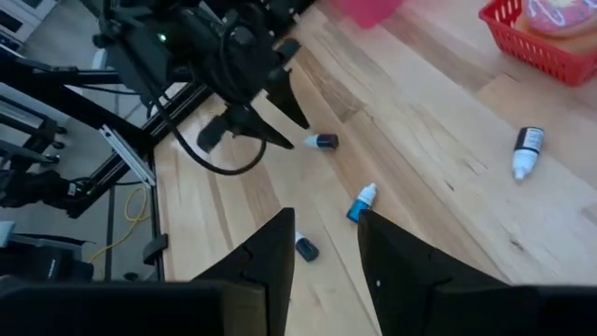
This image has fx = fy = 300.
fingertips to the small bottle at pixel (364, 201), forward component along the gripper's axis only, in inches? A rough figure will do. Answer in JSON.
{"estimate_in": 8}
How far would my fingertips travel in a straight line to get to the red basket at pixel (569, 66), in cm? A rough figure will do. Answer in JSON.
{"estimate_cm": 29}
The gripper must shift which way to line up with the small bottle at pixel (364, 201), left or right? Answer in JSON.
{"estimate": "right"}
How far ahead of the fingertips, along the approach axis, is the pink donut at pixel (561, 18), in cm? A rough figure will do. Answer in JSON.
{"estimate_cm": 19}
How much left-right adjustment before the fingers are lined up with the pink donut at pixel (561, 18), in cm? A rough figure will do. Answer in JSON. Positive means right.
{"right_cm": 21}
